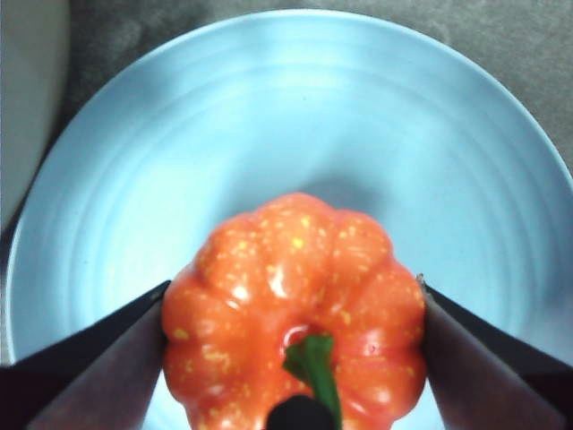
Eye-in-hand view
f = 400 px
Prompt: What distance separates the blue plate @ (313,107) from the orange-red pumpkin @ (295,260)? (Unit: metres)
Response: 0.079 meters

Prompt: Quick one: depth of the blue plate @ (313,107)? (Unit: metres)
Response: 0.162 meters

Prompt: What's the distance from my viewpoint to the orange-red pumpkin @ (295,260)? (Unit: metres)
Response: 0.106 meters

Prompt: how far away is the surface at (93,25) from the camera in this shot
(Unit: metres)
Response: 0.165 meters

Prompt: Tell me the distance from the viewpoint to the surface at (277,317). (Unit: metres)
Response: 0.104 meters

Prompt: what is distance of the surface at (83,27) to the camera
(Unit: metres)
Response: 0.164 meters

